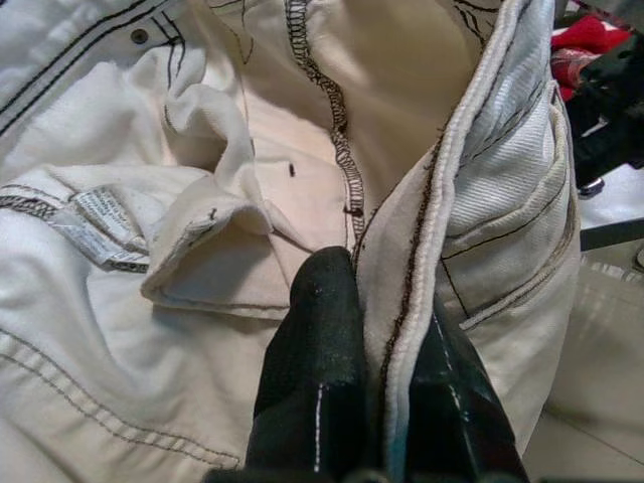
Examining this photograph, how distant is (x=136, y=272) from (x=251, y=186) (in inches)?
1.90

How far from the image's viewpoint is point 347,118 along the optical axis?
0.543 ft

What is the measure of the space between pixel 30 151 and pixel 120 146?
0.118 feet

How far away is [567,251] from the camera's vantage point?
0.395 ft

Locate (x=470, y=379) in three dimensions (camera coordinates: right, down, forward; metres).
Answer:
(0.022, 0.019, 0.061)

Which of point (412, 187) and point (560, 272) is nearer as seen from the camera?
point (412, 187)

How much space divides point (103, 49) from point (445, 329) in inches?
8.07

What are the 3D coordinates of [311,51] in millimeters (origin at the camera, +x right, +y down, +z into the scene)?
(-5, -77, 156)

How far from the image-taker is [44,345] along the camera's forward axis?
0.375ft

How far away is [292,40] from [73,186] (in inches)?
4.16

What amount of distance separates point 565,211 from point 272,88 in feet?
0.455

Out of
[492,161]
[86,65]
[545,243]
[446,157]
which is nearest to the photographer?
[446,157]

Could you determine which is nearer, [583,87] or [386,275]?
[386,275]

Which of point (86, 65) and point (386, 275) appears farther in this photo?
point (86, 65)

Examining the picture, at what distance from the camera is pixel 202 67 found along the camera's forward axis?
20.0 centimetres

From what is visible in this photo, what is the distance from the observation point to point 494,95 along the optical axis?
0.220 feet

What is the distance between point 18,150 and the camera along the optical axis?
0.575 ft

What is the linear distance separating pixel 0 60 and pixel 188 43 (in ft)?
0.252

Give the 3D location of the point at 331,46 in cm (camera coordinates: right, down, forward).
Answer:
(0.3, -7.4, 14.7)

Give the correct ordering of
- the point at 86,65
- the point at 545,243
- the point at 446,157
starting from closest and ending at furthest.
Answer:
the point at 446,157 < the point at 545,243 < the point at 86,65

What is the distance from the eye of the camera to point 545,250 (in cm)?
11.4

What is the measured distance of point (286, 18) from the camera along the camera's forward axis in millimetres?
156

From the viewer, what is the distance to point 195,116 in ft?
0.591
